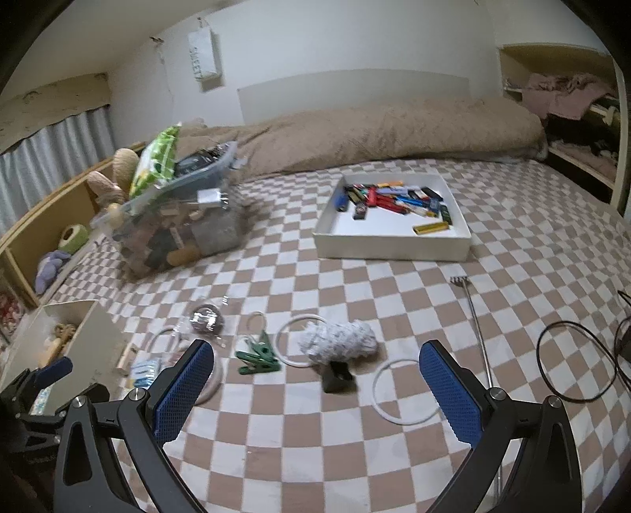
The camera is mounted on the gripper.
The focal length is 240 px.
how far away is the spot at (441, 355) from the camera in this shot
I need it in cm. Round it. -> 9 centimetres
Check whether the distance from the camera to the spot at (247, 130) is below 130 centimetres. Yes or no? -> Yes
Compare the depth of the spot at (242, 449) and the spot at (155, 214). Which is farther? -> The spot at (155, 214)
